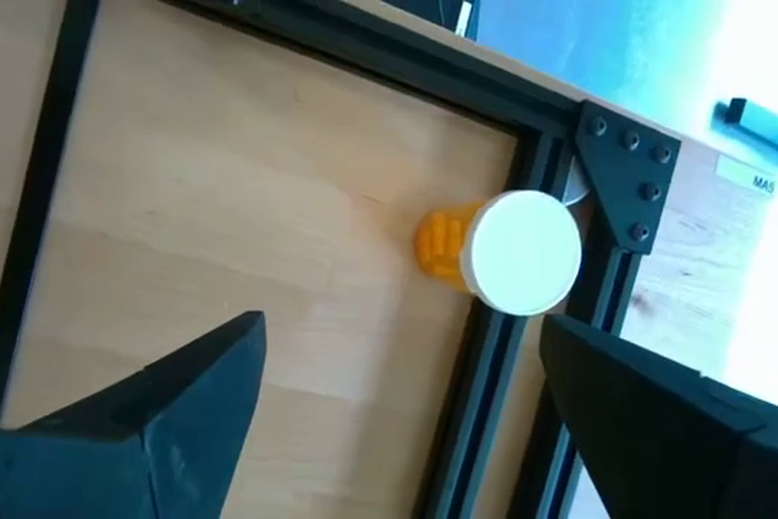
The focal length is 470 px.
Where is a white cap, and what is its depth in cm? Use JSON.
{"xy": [522, 247], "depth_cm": 16.4}
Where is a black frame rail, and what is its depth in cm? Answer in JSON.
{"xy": [572, 131], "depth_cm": 21.8}
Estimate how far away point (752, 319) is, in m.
0.28
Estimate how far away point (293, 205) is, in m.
0.21
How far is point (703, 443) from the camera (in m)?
0.06
